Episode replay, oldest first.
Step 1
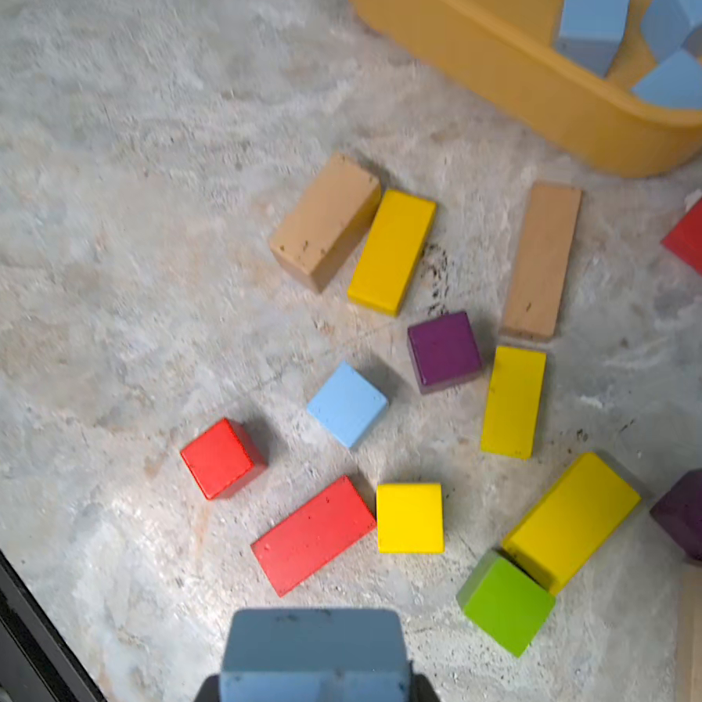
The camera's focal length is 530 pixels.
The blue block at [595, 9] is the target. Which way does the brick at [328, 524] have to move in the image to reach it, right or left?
right
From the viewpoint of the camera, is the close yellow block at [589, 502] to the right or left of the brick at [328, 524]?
right
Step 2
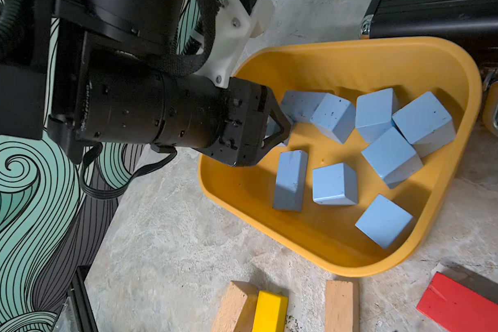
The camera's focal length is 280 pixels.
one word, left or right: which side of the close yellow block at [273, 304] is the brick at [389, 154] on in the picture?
right
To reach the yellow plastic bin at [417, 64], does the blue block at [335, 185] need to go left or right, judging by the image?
right
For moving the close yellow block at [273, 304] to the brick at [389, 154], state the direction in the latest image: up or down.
up
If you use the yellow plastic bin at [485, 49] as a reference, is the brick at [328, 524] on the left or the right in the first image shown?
left
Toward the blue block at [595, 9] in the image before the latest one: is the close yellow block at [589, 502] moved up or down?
up
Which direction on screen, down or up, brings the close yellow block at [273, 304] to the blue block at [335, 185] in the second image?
up
